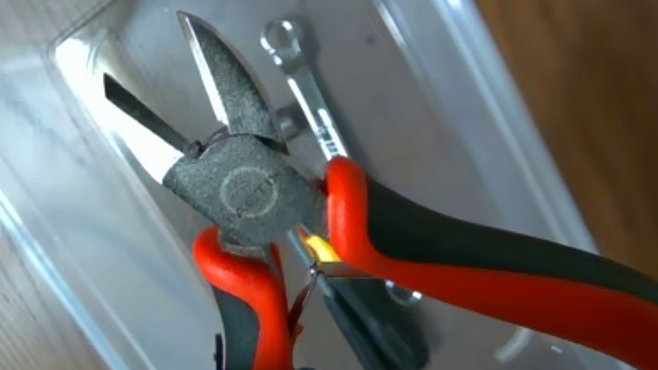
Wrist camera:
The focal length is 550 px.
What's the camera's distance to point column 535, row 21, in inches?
about 11.1 in
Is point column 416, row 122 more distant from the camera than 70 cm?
no
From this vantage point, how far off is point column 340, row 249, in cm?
about 8.0 cm
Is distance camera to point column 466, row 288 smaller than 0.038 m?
no
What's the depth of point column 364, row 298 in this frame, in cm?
about 30.4 cm
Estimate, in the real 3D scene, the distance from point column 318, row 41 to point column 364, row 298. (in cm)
about 13.8 cm
